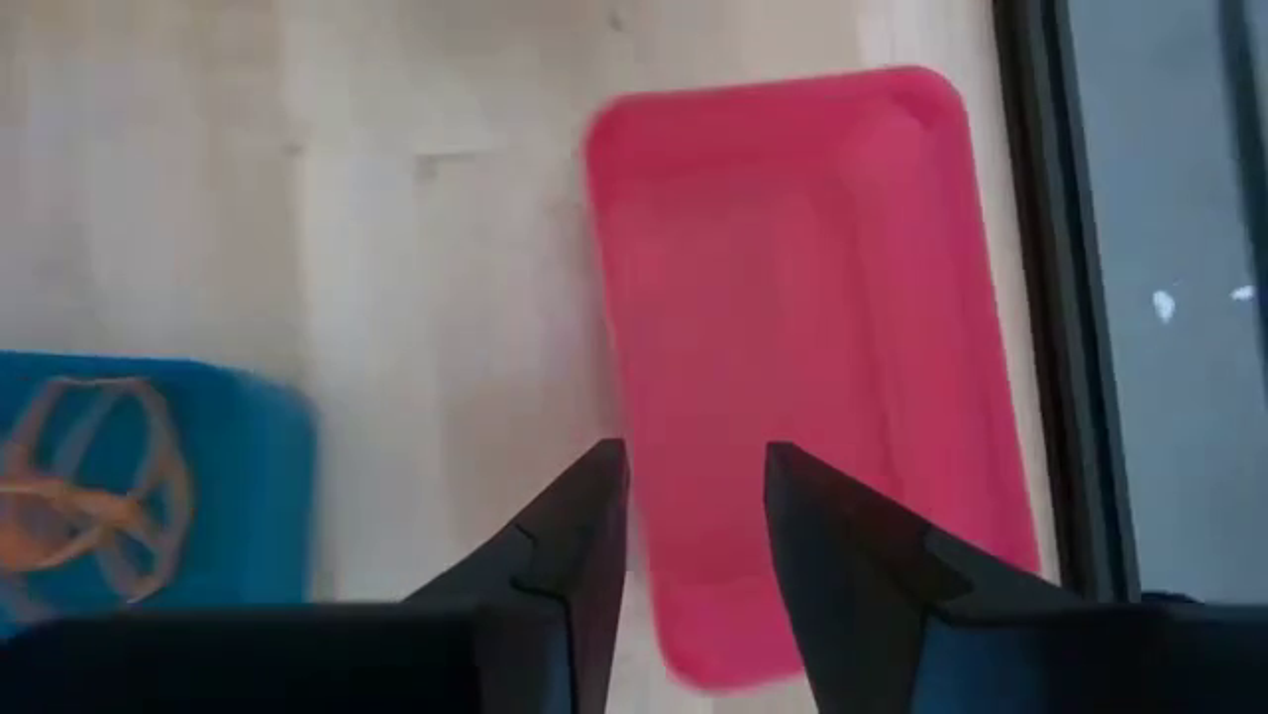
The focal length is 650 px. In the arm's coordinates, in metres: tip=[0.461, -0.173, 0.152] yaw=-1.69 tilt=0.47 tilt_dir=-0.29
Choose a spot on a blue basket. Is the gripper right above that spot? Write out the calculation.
Blue basket: pixel (240, 417)
Spot straight below the gripper: (631, 443)
Offset right in the picture ≈ -0.149 m
Offset up in the picture ≈ 0.010 m
Picture right, in the arm's axes = (cos(yaw), sin(yaw)) = (cos(-1.69), sin(-1.69)) = (-0.119, -0.993)
Picture up, in the arm's axes = (-sin(yaw), cos(yaw)) = (0.993, -0.119)
Move = offset right · picture right + offset up · picture up = -0.149 · (-0.119, -0.993) + 0.010 · (0.993, -0.119) = (0.028, 0.147) m
Target = tip + move = (0.461, -0.173) + (0.028, 0.147) = (0.489, -0.026) m
Length of the move = √(0.028² + 0.147²) = 0.150 m
Lined up (within 0.02 m)? 0.150 ≥ 0.02, so no
